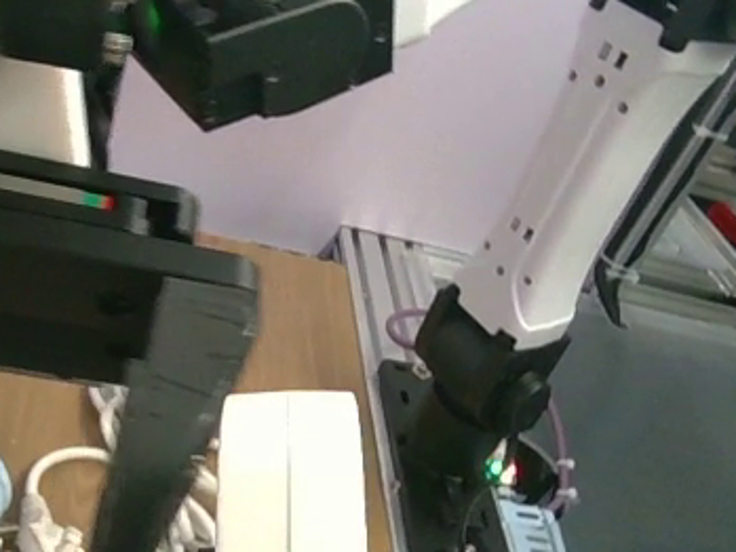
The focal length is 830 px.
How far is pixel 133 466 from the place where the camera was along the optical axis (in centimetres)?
13.3

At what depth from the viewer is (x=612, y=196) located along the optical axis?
17.86 inches

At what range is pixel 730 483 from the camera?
2.378ft

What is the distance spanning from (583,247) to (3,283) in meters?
0.372

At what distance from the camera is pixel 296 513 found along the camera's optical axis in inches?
3.43

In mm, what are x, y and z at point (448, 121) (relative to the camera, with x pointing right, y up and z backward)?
(74, 146, -799)

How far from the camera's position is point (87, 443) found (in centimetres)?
50.9

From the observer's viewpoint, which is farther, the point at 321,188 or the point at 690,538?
the point at 321,188

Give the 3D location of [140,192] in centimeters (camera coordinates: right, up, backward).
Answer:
(-4.5, 1.6, -16.1)

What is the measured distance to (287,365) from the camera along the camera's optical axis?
645 millimetres

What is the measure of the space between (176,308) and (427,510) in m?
0.444

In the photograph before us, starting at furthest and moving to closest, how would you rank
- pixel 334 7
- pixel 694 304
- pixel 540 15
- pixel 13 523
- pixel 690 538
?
pixel 694 304 > pixel 540 15 > pixel 690 538 > pixel 13 523 > pixel 334 7

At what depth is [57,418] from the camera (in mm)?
515

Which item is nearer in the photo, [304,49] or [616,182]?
[304,49]

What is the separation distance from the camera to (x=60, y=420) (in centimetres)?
51.5

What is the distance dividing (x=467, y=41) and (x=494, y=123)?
0.089 m

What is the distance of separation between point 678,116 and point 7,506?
40.0 cm

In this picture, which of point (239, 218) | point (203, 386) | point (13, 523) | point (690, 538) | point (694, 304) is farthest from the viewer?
point (694, 304)

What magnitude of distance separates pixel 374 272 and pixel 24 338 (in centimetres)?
64.0

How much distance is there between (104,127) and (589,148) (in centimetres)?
29.6

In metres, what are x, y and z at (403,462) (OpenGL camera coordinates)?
(0.025, -0.133, -0.588)

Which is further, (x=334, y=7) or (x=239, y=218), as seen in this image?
(x=239, y=218)

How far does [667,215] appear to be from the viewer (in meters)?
0.859
